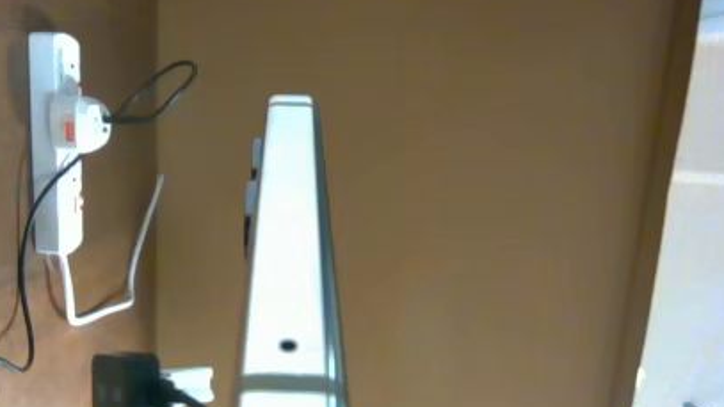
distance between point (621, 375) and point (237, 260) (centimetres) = 64.0
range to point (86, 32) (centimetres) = 61.2
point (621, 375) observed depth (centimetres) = 95.1
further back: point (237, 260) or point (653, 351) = point (653, 351)
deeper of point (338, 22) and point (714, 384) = point (714, 384)
